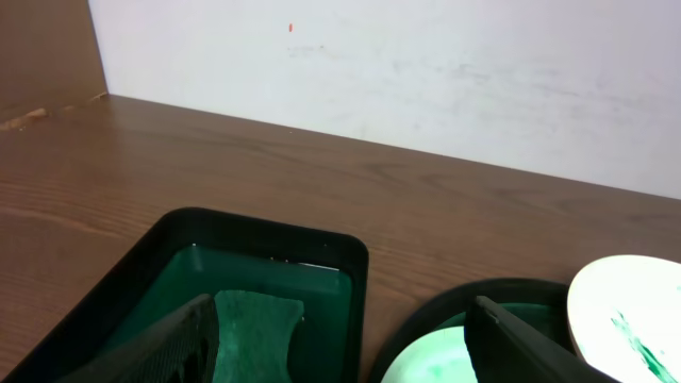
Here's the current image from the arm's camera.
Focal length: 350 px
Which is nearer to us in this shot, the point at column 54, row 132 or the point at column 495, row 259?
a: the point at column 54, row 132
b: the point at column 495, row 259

b: the point at column 495, row 259

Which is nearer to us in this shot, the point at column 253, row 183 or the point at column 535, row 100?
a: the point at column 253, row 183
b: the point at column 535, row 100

a: the point at column 253, row 183

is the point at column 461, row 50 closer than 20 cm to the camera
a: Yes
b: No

b: No

